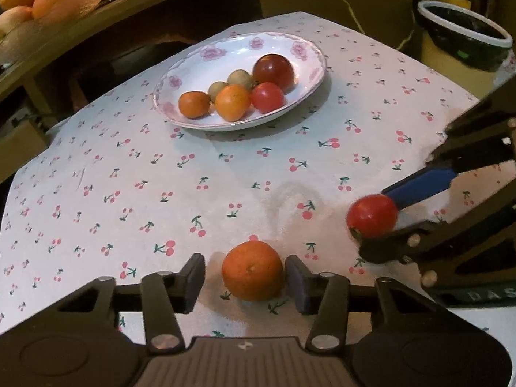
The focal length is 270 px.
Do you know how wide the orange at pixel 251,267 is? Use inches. About 1.3 in
